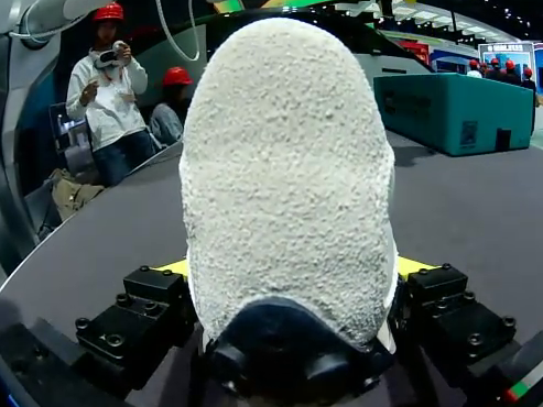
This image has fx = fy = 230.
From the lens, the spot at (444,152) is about 31.4 cm away.
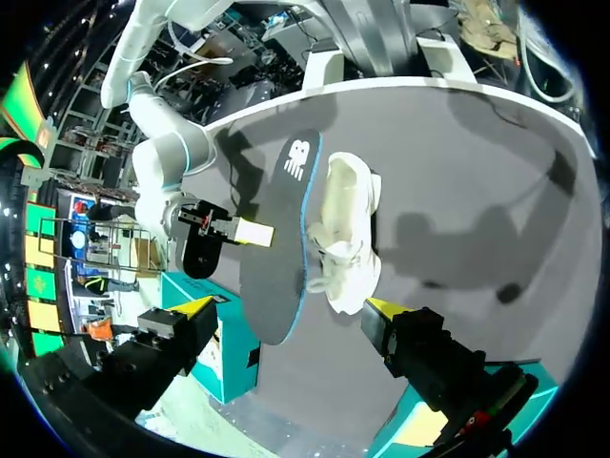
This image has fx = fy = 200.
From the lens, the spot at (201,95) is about 223.3 cm away.
